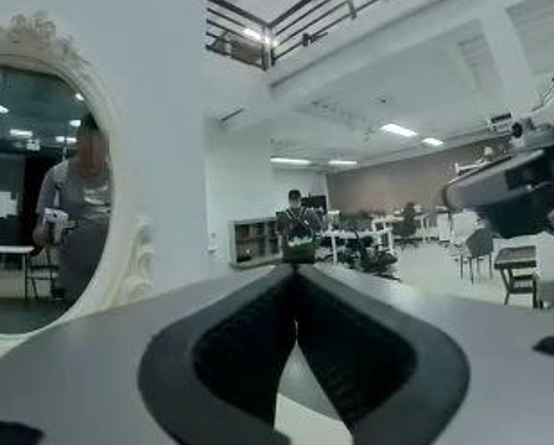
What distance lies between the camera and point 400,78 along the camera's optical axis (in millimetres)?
2551

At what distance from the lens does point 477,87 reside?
2718 millimetres

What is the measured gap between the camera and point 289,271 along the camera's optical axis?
112mm

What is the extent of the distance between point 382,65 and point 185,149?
89.86 inches

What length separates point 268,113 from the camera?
314.9cm

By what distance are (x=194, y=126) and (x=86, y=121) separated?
0.941 feet

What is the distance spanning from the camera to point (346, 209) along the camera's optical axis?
5.442m

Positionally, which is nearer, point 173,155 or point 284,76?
point 173,155

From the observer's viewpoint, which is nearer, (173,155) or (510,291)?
(173,155)

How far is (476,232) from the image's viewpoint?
10.847ft

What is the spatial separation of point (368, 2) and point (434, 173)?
13.287ft

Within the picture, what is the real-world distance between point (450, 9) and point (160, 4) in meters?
2.099

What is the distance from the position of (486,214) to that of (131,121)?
69.7 cm

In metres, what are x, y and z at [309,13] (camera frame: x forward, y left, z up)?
(2.571, -0.372, 2.472)

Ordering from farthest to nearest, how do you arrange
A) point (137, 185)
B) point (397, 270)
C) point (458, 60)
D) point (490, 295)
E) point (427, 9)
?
point (397, 270) → point (490, 295) → point (458, 60) → point (427, 9) → point (137, 185)

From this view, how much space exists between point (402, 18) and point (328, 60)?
851 mm

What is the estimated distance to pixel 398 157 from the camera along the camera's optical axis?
5177 mm

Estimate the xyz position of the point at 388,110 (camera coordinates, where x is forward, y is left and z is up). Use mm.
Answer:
(3738, -1749, 1670)

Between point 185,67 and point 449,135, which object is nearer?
point 185,67

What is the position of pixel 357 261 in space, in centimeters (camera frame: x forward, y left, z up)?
(507.9, -147.6, -75.7)

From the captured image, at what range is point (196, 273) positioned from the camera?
727 millimetres

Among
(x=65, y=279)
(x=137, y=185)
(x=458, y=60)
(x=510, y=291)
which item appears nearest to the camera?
(x=65, y=279)

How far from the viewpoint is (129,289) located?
563mm
